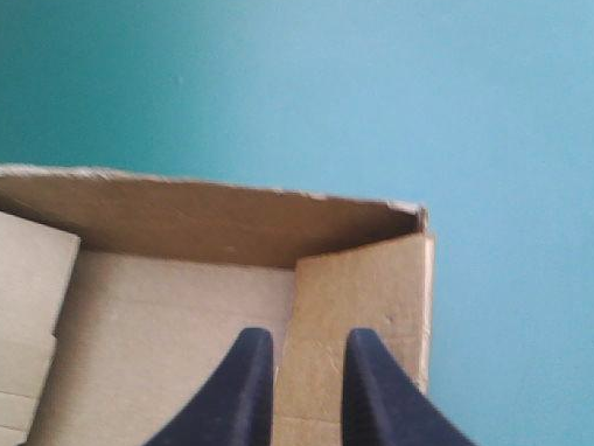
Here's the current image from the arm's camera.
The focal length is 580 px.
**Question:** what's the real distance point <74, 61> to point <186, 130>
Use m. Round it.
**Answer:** Approximately 0.12 m.

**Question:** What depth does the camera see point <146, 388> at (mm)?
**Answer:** Approximately 366 mm.

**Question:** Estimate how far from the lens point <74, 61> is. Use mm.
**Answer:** Approximately 464 mm.

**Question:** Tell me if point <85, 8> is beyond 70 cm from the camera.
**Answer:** No.

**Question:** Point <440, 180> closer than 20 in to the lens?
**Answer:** Yes.

